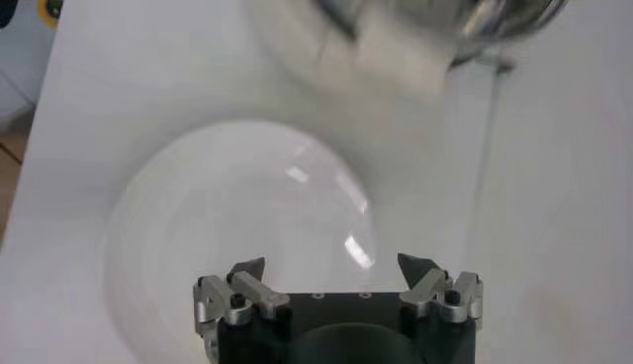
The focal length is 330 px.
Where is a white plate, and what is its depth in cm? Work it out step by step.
Location: (247, 194)
Opposite edges: (104, 292), (351, 175)
Size in the image = sqrt((351 - 104)^2 + (292 - 175)^2) = 273 px
True size ≈ 29.8 cm
Distance = focal length * true size / size in the image = 330 * 29.8 / 273 = 36.0 cm
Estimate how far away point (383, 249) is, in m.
0.48
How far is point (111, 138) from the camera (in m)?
0.34
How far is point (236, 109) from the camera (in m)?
0.39
